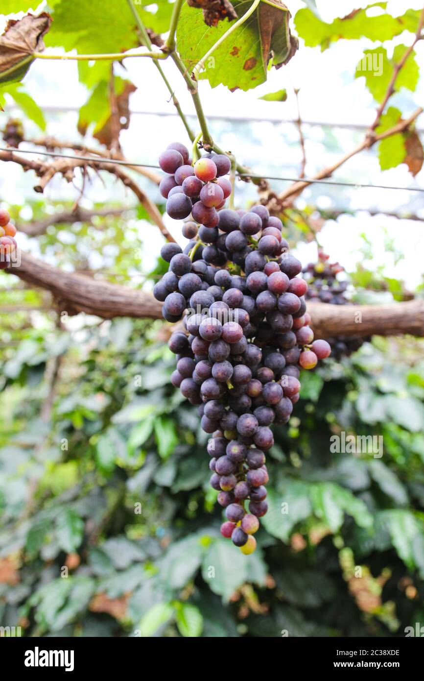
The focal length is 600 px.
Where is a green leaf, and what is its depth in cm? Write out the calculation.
Location: (352, 26)
Edge pixels: (296, 29), (417, 21)
Size in the image = √((417 - 296)² + (29 - 21)²) = 121 px
Physical size ≈ 11.6 cm
Depth = focal length · physical size / size in the image = 600 · 11.6 / 121 = 57.5 cm
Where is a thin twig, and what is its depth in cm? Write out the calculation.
Location: (301, 137)
Edge pixels: (296, 88), (303, 176)
Size in the image = √((303 - 296)² + (176 - 88)²) = 88 px
Physical size ≈ 8.4 cm
Depth = focal length · physical size / size in the image = 600 · 8.4 / 88 = 57.3 cm
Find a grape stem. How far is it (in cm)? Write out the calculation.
Location: (100, 56)
Edge pixels: (32, 56), (167, 56)
Size in the image = 167 - 32 = 135 px
Physical size ≈ 7.8 cm
Depth = focal length · physical size / size in the image = 600 · 7.8 / 135 = 34.7 cm
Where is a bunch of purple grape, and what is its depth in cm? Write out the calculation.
Location: (239, 345)
Edge pixels: (218, 157), (249, 552)
Size in the image = √((249 - 218)² + (552 - 157)²) = 396 px
Physical size ≈ 24.4 cm
Depth = focal length · physical size / size in the image = 600 · 24.4 / 396 = 37.0 cm
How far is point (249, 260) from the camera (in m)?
0.37
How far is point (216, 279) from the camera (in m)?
0.37
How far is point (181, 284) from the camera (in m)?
0.37
